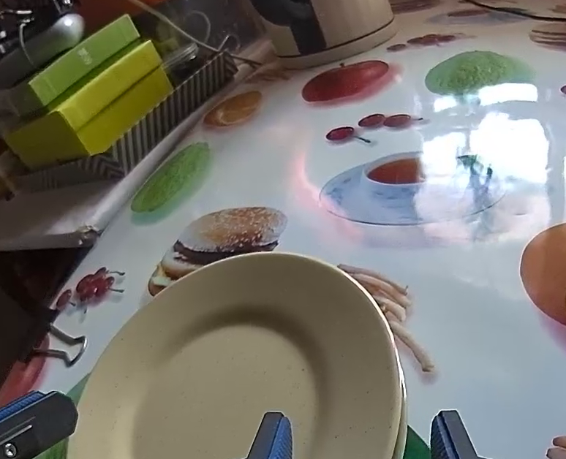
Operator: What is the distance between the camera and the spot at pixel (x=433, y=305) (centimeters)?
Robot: 18.1 cm
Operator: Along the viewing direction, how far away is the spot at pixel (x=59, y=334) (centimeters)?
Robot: 29.9 cm
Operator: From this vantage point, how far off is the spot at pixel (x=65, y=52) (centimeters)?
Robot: 49.1 cm
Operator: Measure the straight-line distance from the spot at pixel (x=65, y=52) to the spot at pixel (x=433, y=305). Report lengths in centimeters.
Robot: 53.0 cm
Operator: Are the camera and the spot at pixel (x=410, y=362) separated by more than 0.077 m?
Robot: yep
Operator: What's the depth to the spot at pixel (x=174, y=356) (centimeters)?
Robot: 19.4 cm
